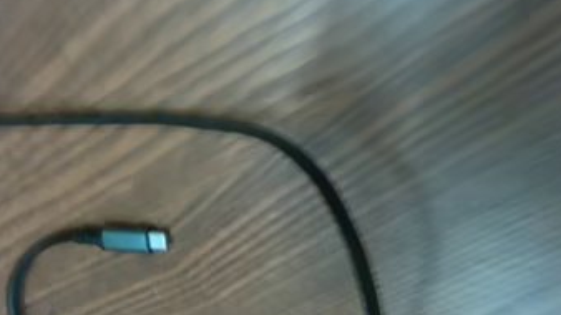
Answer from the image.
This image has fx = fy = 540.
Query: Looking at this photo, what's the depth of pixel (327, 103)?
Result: It's about 0.176 m away.
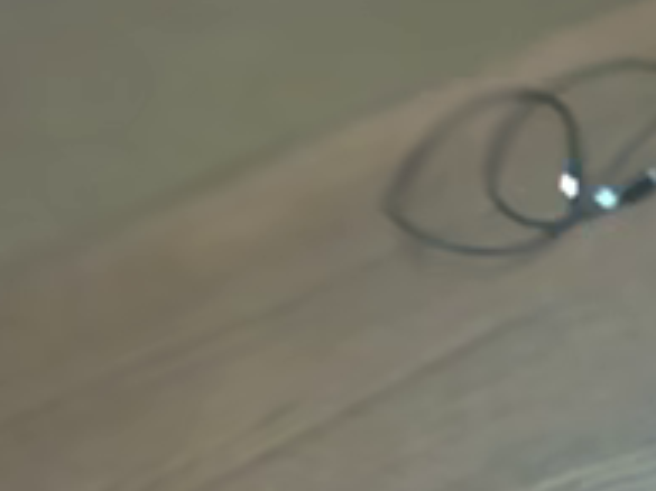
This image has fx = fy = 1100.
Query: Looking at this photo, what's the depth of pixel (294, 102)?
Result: It's about 0.867 m away.
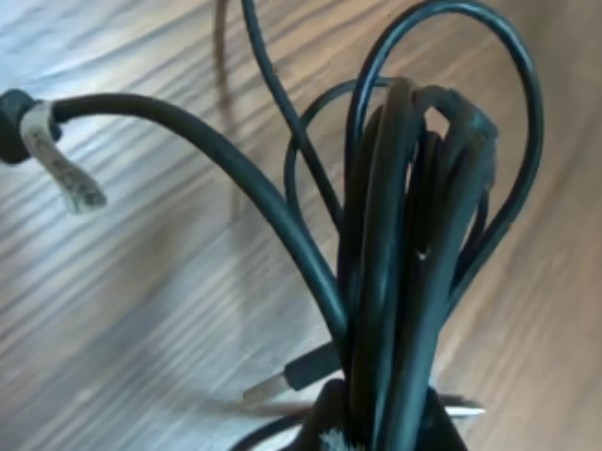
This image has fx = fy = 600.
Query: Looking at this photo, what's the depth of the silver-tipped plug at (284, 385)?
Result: It's about 0.230 m away.
